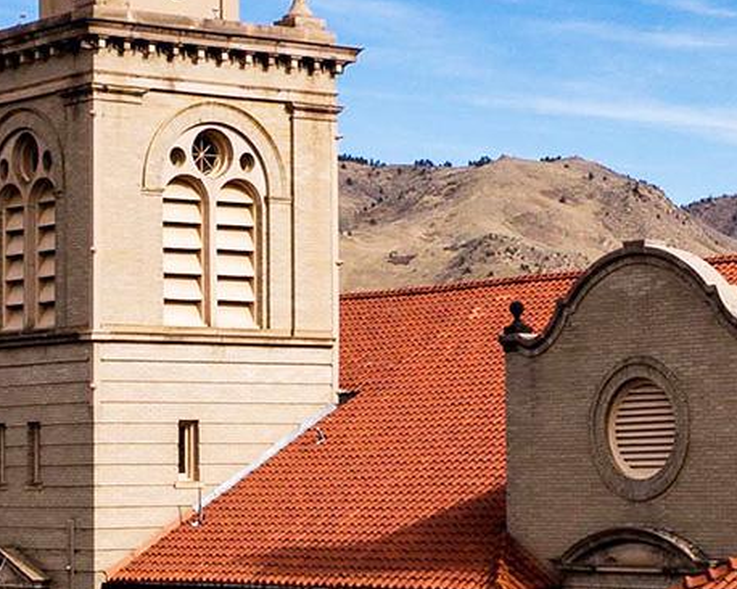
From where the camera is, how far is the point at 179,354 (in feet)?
121

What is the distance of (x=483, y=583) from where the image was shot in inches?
1195

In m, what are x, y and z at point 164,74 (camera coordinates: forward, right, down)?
(36.70, -2.96, -3.20)

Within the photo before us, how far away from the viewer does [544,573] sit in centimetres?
3055

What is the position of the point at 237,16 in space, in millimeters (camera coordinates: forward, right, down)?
(37986, -1978, -4184)

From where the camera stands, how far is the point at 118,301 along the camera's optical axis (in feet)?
119

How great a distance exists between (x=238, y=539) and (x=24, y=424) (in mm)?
4287

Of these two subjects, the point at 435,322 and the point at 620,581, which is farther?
the point at 435,322

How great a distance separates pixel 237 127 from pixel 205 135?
0.49m

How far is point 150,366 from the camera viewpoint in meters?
36.5

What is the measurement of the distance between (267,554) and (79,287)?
5007 millimetres

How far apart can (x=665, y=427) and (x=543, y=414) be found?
1.84 m

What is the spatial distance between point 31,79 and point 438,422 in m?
7.91

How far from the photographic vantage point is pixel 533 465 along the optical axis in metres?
30.8

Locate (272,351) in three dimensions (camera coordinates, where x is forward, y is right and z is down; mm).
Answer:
(37723, -1429, 851)

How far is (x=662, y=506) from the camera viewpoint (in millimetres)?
29323

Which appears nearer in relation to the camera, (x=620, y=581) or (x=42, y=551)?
(x=620, y=581)

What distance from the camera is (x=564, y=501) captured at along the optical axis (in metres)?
30.5

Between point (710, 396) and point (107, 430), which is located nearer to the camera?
point (710, 396)

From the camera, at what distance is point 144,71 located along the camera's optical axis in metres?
36.5

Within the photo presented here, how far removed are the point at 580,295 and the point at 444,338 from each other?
8100mm
